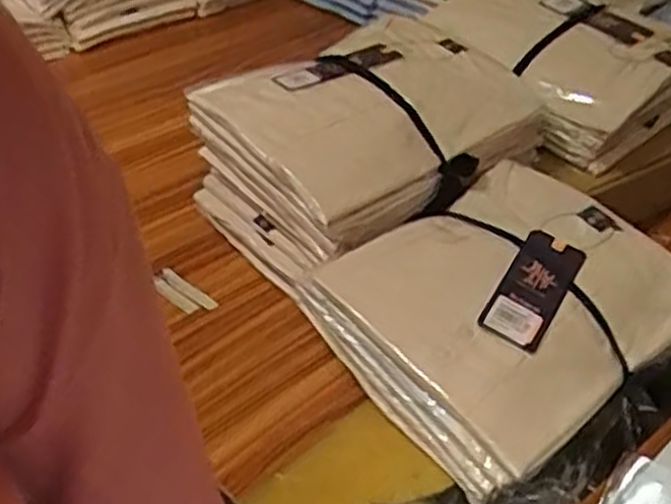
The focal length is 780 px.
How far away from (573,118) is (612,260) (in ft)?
0.628

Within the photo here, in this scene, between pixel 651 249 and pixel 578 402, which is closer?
pixel 578 402

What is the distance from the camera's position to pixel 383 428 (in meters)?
0.597

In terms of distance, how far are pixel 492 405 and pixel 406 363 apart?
0.065 m

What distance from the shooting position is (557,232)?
2.126 ft

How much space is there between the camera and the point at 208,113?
69.1 cm

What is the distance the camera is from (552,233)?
0.646 meters

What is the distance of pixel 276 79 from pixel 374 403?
0.304 m

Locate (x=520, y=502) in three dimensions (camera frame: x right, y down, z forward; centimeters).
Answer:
(14.7, 20.0, 63.0)

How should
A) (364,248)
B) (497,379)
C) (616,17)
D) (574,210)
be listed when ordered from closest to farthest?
(497,379), (364,248), (574,210), (616,17)

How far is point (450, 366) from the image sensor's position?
1.770 ft

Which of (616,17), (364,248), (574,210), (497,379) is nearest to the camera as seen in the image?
(497,379)

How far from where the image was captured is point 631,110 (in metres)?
0.794

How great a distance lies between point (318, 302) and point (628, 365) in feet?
0.774

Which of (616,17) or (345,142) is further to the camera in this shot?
(616,17)

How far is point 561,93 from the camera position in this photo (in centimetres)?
74.5

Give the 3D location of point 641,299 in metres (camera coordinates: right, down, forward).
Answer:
(0.233, 0.036, 0.603)

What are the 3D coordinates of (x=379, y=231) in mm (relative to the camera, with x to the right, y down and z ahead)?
(35, -17, 639)

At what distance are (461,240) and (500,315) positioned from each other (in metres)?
0.087

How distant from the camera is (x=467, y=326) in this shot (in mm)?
556

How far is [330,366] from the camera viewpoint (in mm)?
643

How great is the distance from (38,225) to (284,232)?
485 millimetres
